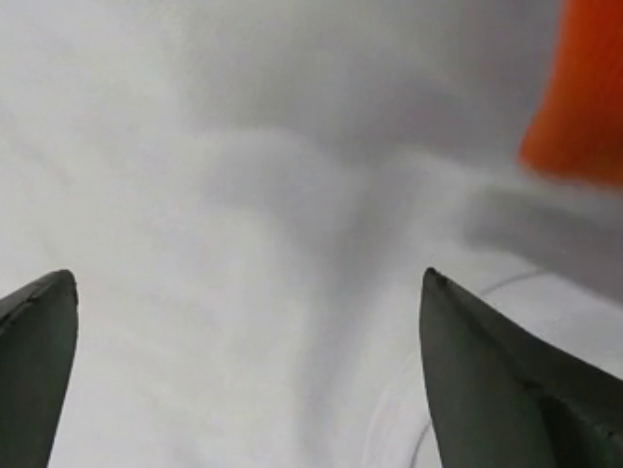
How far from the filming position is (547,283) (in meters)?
0.16

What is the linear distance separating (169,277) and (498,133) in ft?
0.33

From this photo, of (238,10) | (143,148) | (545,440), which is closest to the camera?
(545,440)

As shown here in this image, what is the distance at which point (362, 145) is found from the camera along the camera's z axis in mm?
155

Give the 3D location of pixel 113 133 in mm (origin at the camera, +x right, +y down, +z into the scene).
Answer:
(-48, -24, 176)

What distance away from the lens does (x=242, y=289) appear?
0.20m

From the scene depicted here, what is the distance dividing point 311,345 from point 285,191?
1.99 inches

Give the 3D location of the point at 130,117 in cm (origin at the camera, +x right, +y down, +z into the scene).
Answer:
(-4.3, -2.8, 17.1)

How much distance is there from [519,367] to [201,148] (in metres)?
0.10

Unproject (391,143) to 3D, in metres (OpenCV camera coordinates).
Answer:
(0.016, -0.019, 0.153)

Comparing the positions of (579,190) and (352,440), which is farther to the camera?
(352,440)

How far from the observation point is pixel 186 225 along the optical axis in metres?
0.19

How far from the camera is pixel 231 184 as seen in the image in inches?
6.84

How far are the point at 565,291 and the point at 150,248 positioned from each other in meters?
0.10

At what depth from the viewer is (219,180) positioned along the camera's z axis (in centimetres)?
17.4

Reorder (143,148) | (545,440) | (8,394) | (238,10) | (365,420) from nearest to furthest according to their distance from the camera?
(545,440)
(8,394)
(238,10)
(143,148)
(365,420)

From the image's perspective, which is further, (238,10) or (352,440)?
(352,440)

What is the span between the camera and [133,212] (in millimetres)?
191

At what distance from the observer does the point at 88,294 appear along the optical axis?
220mm

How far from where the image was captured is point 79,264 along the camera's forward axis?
212 millimetres

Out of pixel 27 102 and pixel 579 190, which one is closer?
pixel 579 190

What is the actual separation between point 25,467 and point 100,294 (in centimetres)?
10.4

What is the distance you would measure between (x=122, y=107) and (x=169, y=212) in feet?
0.10
